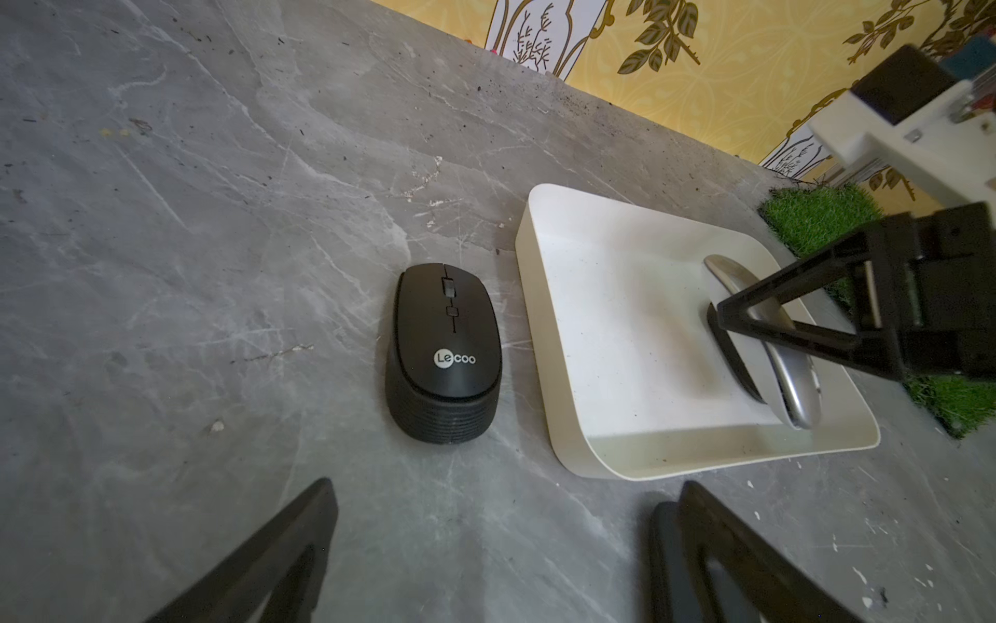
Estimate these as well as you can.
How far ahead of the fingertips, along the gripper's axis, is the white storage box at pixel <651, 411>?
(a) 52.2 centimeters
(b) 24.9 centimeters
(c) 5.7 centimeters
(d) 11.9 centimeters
d
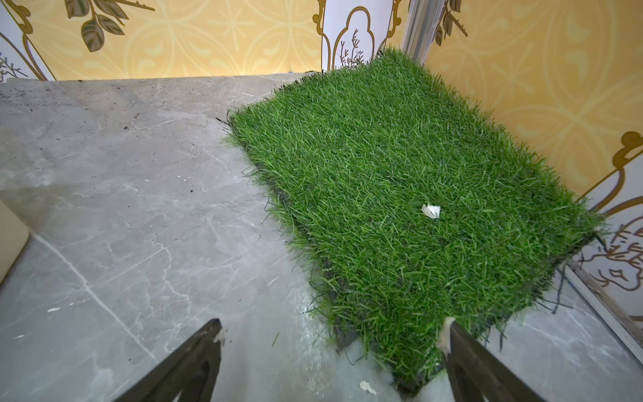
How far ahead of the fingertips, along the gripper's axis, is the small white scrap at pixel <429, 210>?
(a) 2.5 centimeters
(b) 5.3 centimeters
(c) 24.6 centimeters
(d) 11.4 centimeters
d
